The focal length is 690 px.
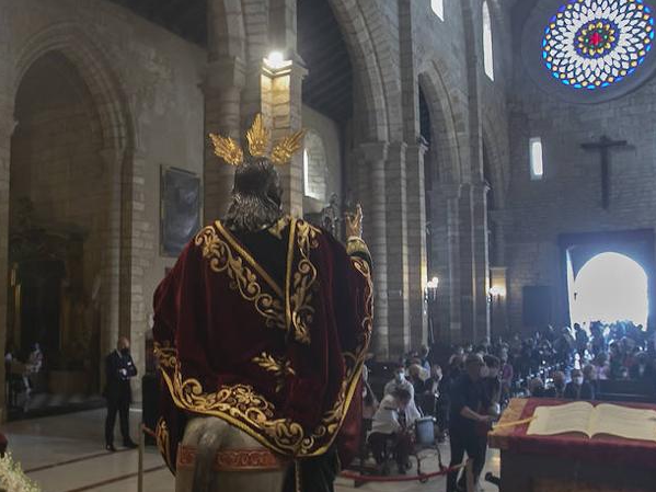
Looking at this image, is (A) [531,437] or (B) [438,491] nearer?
(A) [531,437]

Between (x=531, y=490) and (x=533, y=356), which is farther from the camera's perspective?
(x=533, y=356)

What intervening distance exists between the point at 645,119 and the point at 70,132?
20.1m

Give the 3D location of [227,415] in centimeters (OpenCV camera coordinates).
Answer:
(-34, 56, 224)

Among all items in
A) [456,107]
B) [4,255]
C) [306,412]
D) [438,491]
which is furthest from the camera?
[456,107]

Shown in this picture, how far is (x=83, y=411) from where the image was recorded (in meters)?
11.6

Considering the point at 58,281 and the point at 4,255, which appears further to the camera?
the point at 58,281

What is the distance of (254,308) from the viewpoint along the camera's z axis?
2.43 metres

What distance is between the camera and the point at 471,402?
5916 mm

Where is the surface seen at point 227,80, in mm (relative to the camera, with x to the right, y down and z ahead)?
(-1531, -2441, 10243)

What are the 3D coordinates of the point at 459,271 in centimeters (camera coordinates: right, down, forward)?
(370, 76, 2083)

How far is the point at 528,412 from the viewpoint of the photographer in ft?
10.0

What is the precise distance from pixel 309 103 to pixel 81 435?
44.5 ft

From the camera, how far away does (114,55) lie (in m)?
12.9

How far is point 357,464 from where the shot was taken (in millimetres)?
7509

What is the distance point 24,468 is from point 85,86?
8173 mm

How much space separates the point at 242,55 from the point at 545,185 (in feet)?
60.9

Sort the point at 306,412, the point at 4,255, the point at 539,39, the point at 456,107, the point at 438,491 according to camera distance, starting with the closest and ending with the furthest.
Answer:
the point at 306,412, the point at 438,491, the point at 4,255, the point at 456,107, the point at 539,39

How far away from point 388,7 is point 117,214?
778cm

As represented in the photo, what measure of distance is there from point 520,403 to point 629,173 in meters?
24.6

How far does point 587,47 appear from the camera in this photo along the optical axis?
2661 cm

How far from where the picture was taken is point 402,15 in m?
16.6

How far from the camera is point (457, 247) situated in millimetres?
20853
